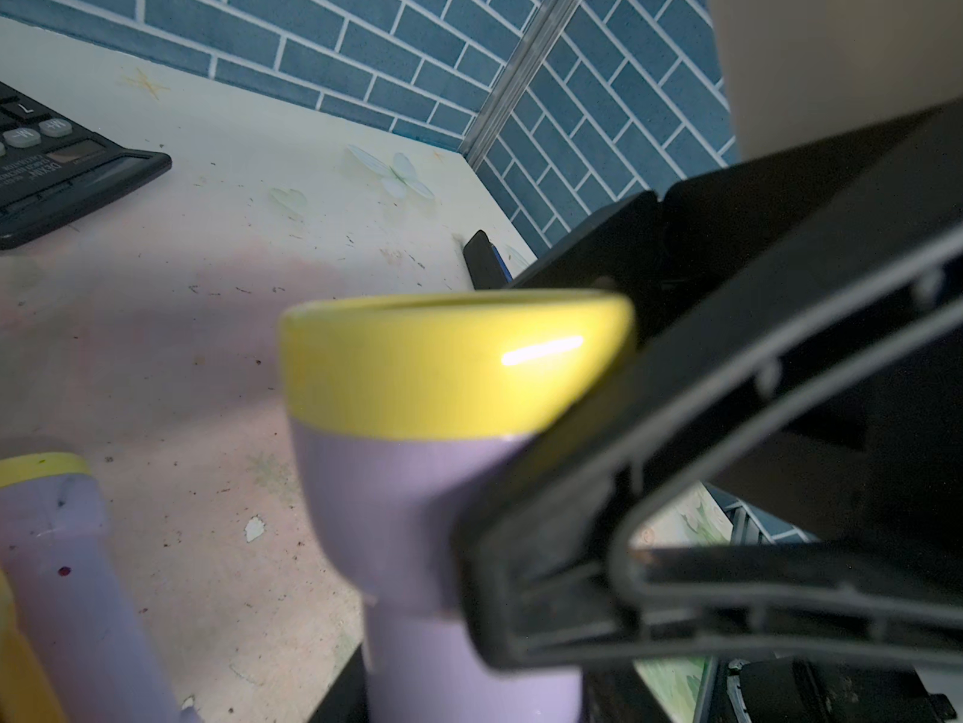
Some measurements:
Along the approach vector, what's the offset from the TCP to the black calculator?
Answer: Looks like 18 centimetres.
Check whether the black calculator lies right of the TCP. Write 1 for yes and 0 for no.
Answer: 0
